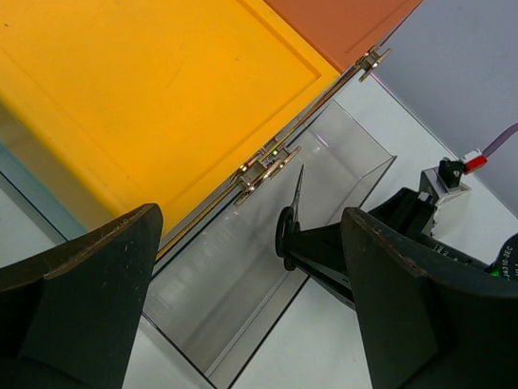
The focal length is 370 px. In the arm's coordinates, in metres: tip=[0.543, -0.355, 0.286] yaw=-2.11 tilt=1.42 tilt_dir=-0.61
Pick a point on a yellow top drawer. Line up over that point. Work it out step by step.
Yellow top drawer: pixel (131, 70)
Where the gripper would land: (228, 234)
Error right in the image ~ -0.058 m
Error up in the image ~ 0.079 m
Image right, in the arm's axes = (cos(yaw), sin(yaw)) = (cos(-2.11), sin(-2.11)) = (-0.513, -0.858)
Image up, in the arm's axes = (-sin(yaw), cos(yaw)) = (0.858, -0.513)
Move = error right * image right + error up * image up = -0.058 * (-0.513, -0.858) + 0.079 * (0.858, -0.513) = (0.098, 0.009) m
Goal = tip + move = (0.543, -0.355) + (0.098, 0.009) = (0.641, -0.346) m
Length of the move = sqrt(0.098**2 + 0.009**2) = 0.098 m
Lined up before moving (within 0.02 m)? 0.098 >= 0.02, so no
